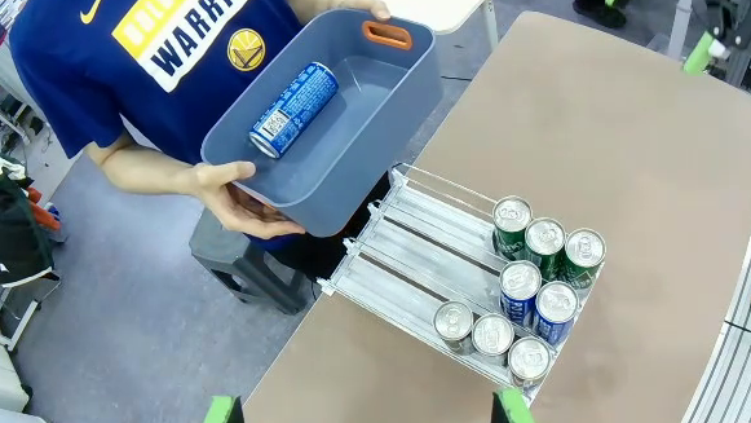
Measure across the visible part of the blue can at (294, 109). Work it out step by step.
Actual size ≈ 5.1 cm
Opposite edges: (279, 97), (309, 122)
Apparent size = √((309 - 279)² + (122 - 97)²) = 39 px
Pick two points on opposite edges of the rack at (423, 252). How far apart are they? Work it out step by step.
Actual size ≈ 25.8 cm
Opposite edges: (414, 337), (487, 198)
Apparent size = √((487 - 414)² + (337 - 198)²) = 157 px
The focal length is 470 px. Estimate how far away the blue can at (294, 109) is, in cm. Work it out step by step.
Distance = focal length × actual size / apparent size = 470 × 5.1 / 39 = 61.5 cm
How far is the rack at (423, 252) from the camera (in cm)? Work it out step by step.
Distance = focal length × actual size / apparent size = 470 × 25.8 / 157 = 77.2 cm
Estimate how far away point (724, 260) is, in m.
0.590
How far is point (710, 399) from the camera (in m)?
0.627
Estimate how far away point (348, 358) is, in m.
0.719
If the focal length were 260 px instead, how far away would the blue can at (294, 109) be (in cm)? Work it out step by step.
Distance = focal length × actual size / apparent size = 260 × 5.1 / 39 = 34.0 cm
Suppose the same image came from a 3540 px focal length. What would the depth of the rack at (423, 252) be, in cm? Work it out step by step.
Distance = focal length × actual size / apparent size = 3540 × 25.8 / 157 = 581.7 cm
